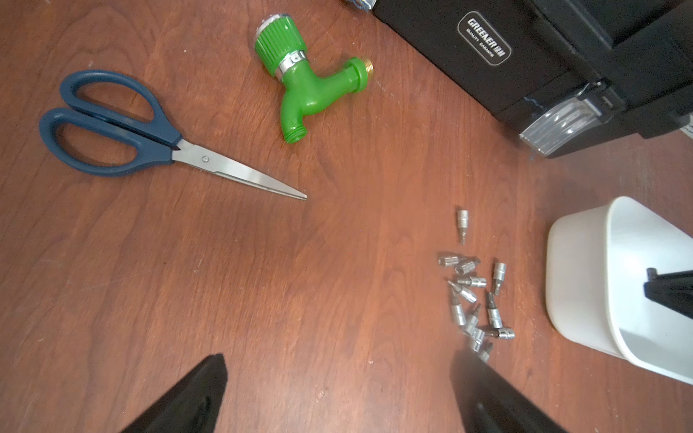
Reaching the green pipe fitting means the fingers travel 0.022 m left, 0.088 m up and 0.161 m forward.
